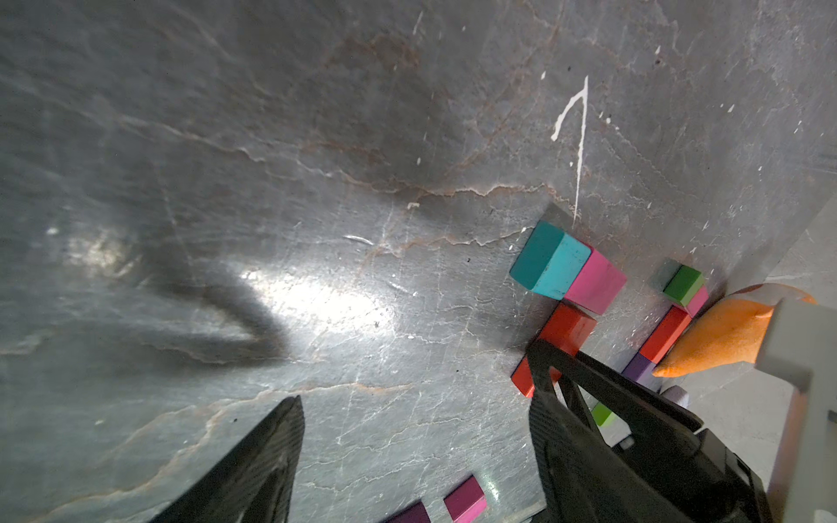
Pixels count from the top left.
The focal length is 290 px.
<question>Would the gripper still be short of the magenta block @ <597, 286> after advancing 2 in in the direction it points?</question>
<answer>yes</answer>
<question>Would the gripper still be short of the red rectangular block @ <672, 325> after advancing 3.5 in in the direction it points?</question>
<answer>yes</answer>
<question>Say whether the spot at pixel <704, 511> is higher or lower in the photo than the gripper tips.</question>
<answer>lower</answer>
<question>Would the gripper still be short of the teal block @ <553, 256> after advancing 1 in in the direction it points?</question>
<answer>yes</answer>
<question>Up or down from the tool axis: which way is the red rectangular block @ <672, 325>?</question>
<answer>down</answer>
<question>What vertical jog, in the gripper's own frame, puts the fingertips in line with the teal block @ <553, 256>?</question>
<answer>26 mm up</answer>
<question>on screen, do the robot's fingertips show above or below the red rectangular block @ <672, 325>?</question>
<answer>below</answer>
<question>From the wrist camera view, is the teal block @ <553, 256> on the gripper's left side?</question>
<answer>no</answer>
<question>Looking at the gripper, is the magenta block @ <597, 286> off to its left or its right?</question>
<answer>right</answer>
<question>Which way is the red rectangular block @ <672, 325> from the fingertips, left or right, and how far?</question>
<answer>270 mm to the right</answer>
